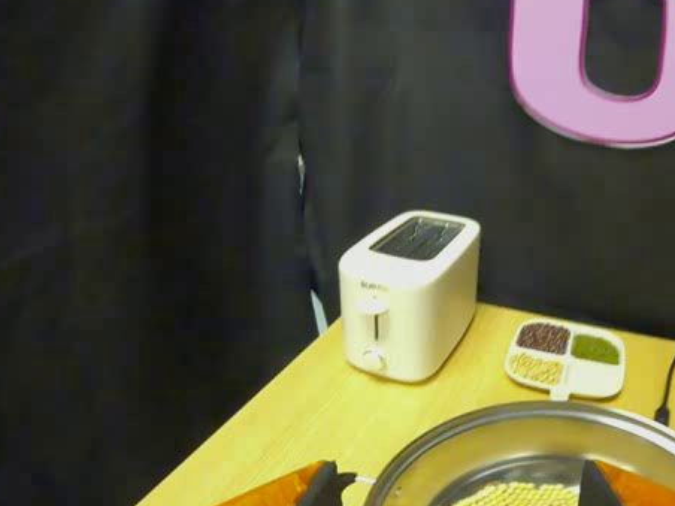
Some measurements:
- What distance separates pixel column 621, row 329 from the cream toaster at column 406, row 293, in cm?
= 38.9
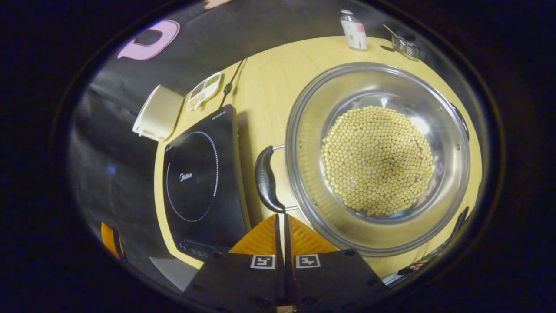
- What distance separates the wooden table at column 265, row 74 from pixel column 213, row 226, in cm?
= 42.3
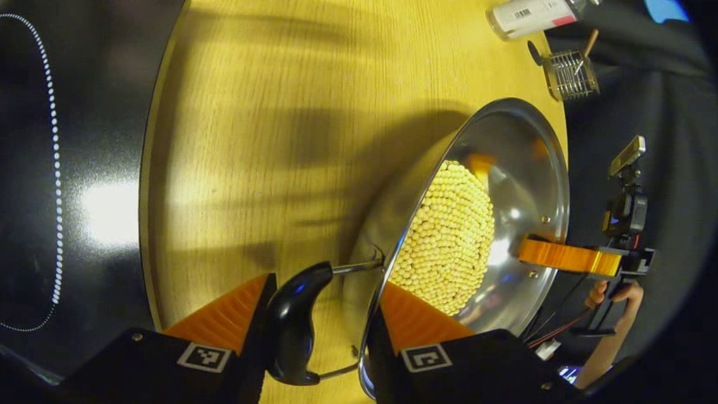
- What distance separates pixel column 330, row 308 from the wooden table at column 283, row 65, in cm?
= 19.8
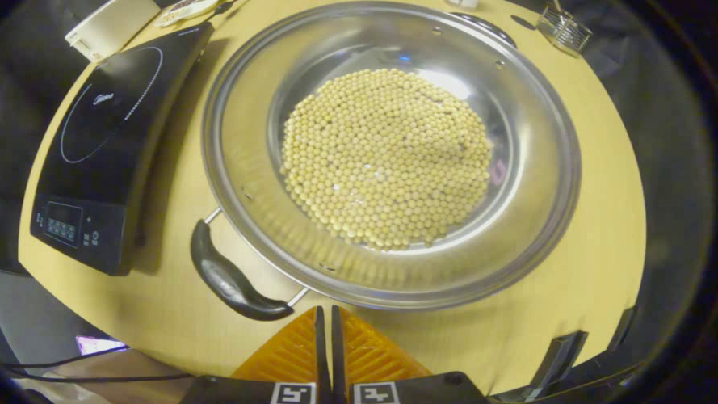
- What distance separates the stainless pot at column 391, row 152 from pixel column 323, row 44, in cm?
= 15.1
